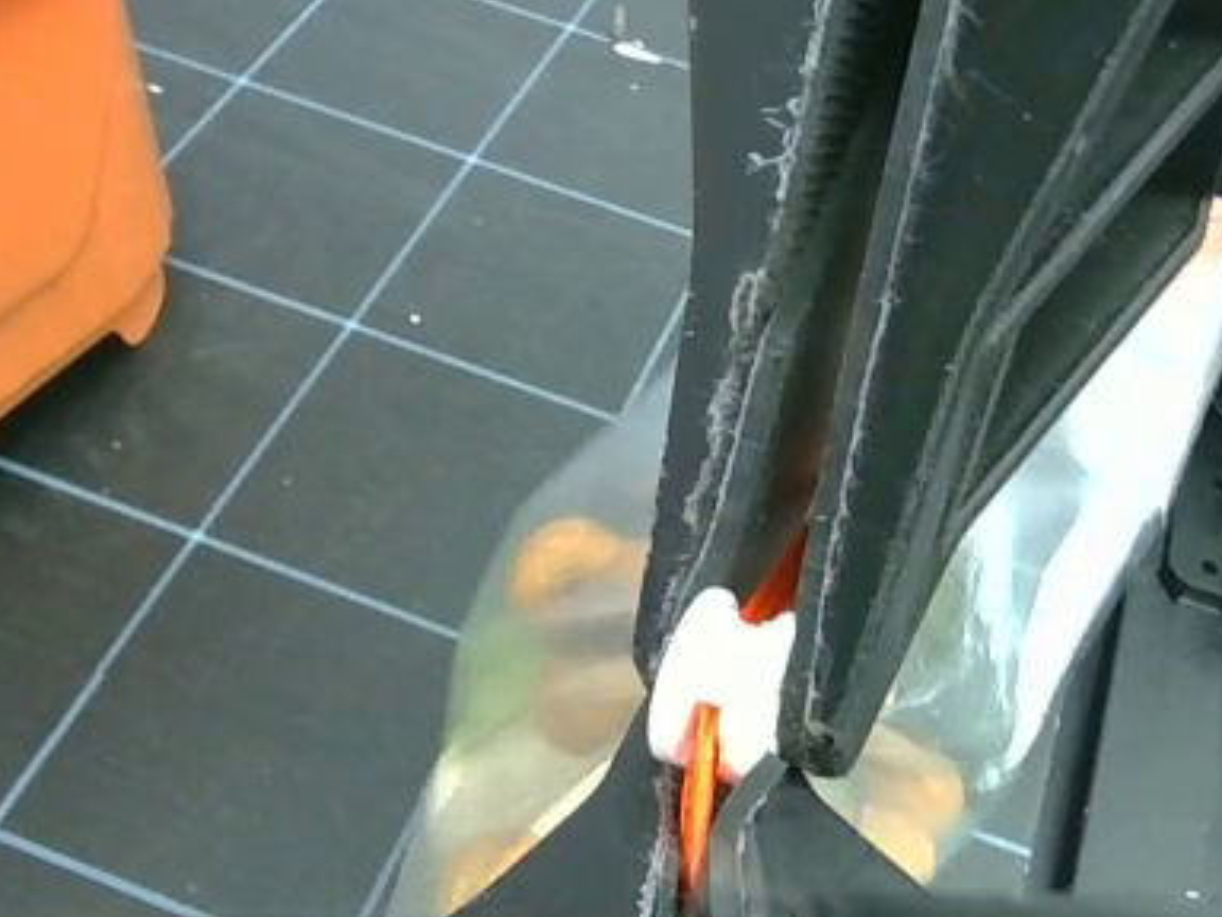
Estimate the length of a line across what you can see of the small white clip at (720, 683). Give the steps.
Physical size ≈ 1.1 cm
Edges: (658, 665), (777, 700)
Apparent size = √((777 - 658)² + (700 - 665)²) = 124 px
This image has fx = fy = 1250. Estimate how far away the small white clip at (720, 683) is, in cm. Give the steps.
Depth = focal length × physical size / apparent size = 1250 × 1.1 / 124 = 11.1 cm
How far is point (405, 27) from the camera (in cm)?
56.6
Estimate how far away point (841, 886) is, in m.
0.086
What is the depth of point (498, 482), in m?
0.437
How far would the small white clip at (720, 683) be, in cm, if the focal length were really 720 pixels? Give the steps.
Depth = focal length × physical size / apparent size = 720 × 1.1 / 124 = 6.4 cm
